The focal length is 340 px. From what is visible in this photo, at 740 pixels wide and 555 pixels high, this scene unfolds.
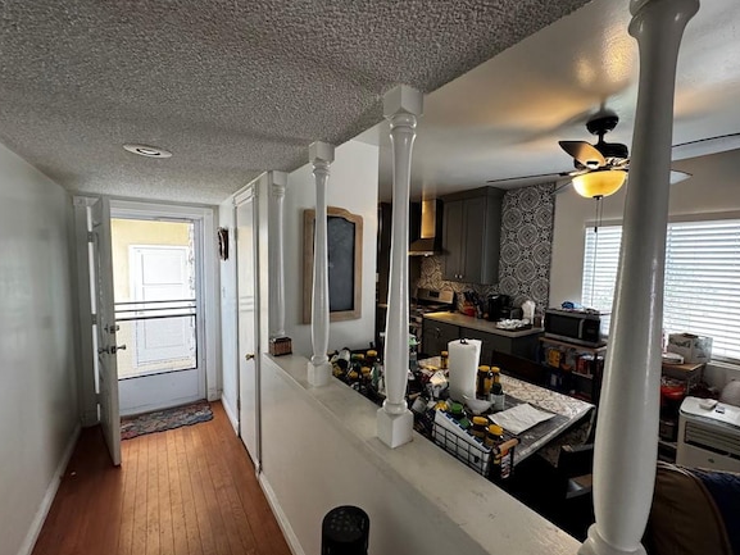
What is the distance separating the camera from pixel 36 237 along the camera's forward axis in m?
2.26

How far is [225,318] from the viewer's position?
11.4ft

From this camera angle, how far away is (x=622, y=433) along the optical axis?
0.57 meters

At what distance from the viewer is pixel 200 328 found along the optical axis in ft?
12.6

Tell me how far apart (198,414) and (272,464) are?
5.60 ft

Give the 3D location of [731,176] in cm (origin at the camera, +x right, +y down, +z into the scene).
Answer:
(269, -75, 245)

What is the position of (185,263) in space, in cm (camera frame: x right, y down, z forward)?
(-205, -15, 396)

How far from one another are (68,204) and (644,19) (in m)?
3.96

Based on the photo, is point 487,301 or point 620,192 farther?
point 487,301

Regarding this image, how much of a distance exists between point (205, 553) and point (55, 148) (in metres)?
2.27

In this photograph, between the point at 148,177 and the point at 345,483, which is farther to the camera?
the point at 148,177

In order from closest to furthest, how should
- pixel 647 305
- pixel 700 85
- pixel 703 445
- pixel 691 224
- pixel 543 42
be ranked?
pixel 647 305, pixel 543 42, pixel 700 85, pixel 703 445, pixel 691 224

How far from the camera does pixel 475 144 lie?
2454mm

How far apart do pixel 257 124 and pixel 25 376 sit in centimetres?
191

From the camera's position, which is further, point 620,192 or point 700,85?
point 620,192

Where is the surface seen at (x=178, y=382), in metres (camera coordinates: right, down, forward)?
(-2.02, 1.13, 3.74)

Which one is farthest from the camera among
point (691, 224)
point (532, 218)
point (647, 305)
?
point (532, 218)

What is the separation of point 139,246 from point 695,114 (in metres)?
4.87

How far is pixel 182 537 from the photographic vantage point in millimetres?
1968

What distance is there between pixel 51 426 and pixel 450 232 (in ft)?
13.6

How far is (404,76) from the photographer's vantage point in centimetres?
106

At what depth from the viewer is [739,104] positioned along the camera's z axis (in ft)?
5.69

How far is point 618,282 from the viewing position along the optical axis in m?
0.59
